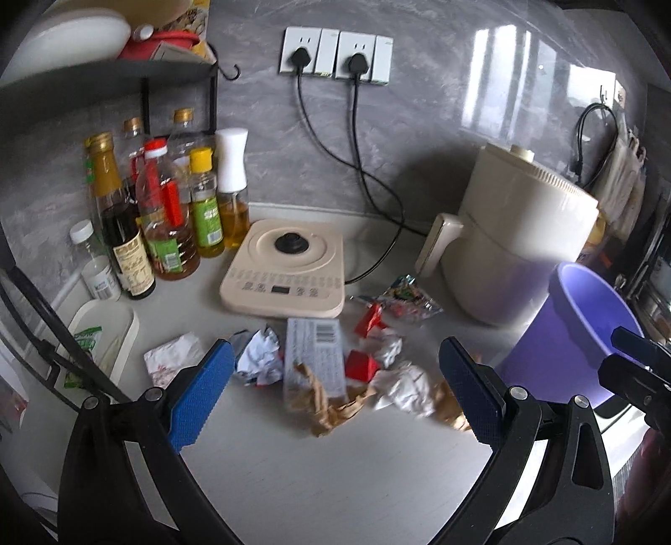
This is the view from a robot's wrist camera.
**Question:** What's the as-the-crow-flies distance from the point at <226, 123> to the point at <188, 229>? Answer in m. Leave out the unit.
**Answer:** 0.205

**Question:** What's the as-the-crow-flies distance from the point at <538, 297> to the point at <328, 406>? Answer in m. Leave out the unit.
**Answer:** 0.339

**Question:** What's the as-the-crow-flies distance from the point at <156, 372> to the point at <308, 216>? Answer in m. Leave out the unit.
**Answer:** 0.374

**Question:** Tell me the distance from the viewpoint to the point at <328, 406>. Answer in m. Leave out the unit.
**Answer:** 0.225

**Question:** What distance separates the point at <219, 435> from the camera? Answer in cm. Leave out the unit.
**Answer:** 20.1

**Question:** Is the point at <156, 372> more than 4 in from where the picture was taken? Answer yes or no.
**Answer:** Yes.

